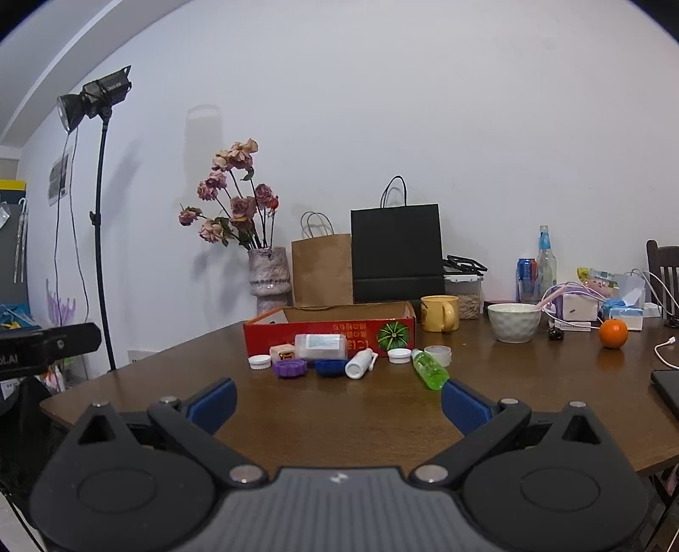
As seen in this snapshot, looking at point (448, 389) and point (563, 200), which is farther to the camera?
point (563, 200)

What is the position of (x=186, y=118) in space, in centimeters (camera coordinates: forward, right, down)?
(109.1, -67.5, -82.4)

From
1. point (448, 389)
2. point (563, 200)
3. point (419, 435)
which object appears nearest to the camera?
point (448, 389)

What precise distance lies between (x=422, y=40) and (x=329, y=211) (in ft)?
2.473

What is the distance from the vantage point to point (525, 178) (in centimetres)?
81.2

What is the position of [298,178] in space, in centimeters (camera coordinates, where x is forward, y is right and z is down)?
(100.6, -14.2, -43.4)

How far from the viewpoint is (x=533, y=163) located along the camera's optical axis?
79.4 cm

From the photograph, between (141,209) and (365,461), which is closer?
(365,461)

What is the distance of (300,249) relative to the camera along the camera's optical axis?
999 mm

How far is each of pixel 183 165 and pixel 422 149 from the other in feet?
3.124

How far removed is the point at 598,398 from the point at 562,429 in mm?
359

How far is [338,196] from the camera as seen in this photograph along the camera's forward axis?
981 millimetres

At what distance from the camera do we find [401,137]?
2.946 feet

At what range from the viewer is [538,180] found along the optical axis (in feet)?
2.622

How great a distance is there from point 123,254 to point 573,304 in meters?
1.759

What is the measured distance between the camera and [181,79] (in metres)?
1.074

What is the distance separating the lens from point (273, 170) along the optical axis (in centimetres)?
102.5

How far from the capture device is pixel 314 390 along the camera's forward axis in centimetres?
44.2

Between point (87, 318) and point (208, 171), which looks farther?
point (87, 318)

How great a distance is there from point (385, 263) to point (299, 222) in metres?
0.345

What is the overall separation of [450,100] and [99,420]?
1125 mm

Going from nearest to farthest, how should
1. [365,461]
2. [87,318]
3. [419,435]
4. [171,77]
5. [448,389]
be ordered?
[448,389], [365,461], [419,435], [171,77], [87,318]

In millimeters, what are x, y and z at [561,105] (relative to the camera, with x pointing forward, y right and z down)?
(716, 758, -686)
